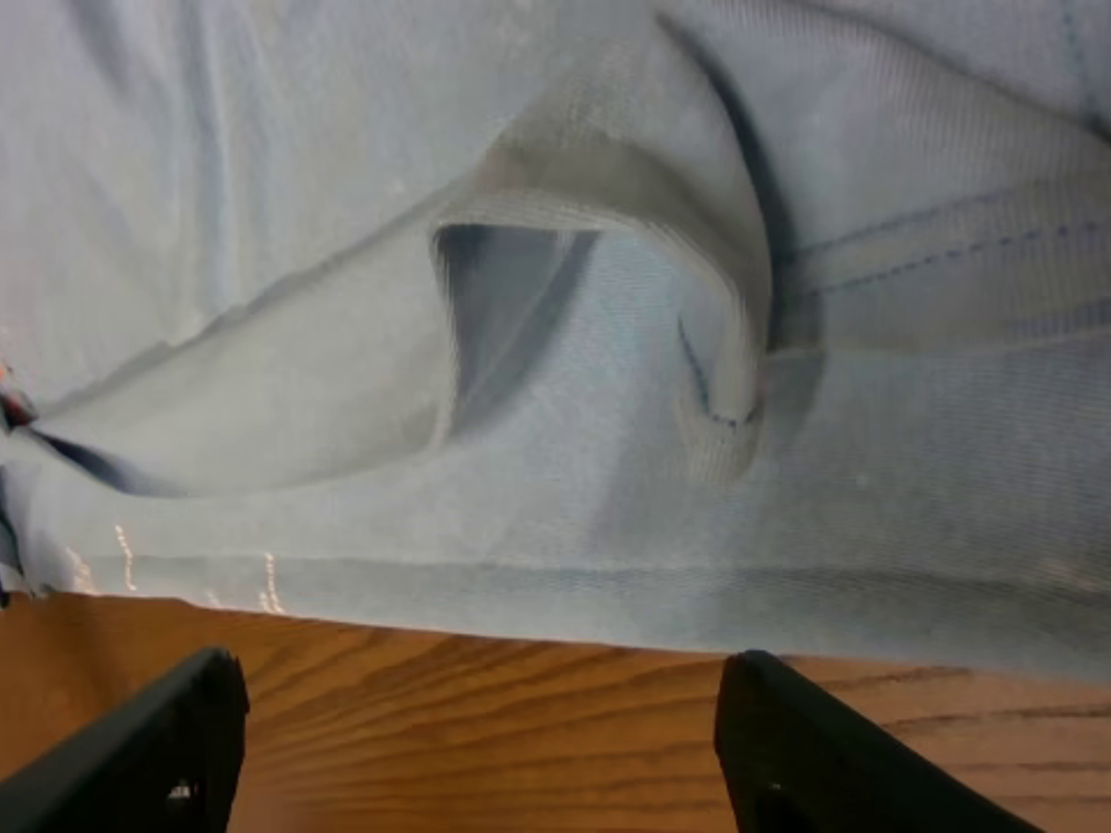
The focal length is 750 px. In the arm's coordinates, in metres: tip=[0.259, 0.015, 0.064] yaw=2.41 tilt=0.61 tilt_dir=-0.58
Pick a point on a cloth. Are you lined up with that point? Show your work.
Cloth: pixel (653, 325)
Going straight down, the gripper lands at: (692, 444)
Error right in the image: about -0.012 m
Error up in the image: about 0.020 m
Image right, in the arm's axes = (cos(yaw), sin(yaw)) = (cos(2.41), sin(2.41)) = (-0.744, 0.668)
Image up, in the arm's axes = (-sin(yaw), cos(yaw)) = (-0.668, -0.744)
Move = error right * image right + error up * image up = -0.012 * (-0.744, 0.668) + 0.020 * (-0.668, -0.744) = (-0.004, -0.023) m
Target = tip + move = (0.259, 0.015) + (-0.004, -0.023) = (0.255, -0.008) m
Length of the move = sqrt((-0.004)^2 + (-0.023)^2) = 0.023 m
Lined up (within 0.02 m)? 0.023 >= 0.02, so no
